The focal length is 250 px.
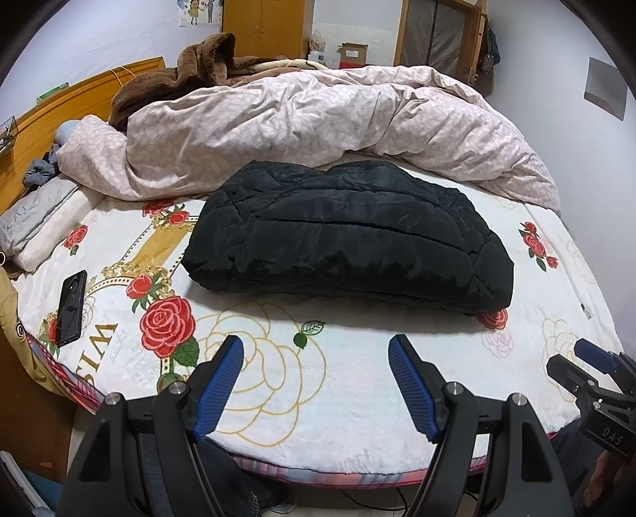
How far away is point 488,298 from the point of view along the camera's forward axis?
0.285m

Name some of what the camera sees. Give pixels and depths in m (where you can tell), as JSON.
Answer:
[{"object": "rose-patterned blanket", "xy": [278, 382], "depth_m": 0.266}, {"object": "bunched pink duvet", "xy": [318, 119], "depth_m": 0.487}, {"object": "black quilted jacket", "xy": [350, 235], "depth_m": 0.285}, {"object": "black phone", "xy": [72, 306]}]

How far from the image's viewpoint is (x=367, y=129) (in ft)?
1.901

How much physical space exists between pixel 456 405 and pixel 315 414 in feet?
0.725

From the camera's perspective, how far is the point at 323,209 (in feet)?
1.007

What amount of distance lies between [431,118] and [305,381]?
71.4cm

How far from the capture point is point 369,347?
0.303 metres

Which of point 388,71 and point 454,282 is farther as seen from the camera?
point 388,71

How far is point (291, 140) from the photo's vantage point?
484 millimetres

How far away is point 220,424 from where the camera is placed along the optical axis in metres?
0.223

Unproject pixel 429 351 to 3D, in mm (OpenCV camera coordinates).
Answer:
(161, 110, 303)

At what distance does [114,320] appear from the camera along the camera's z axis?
0.283 m

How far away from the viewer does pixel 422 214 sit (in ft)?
1.002

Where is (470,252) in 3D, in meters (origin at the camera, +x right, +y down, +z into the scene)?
(0.229, -0.029, 0.306)

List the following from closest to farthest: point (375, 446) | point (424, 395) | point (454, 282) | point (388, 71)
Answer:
point (424, 395) < point (375, 446) < point (454, 282) < point (388, 71)

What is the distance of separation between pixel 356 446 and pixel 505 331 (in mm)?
313

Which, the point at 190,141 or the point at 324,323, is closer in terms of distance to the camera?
the point at 324,323

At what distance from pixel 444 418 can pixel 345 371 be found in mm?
231
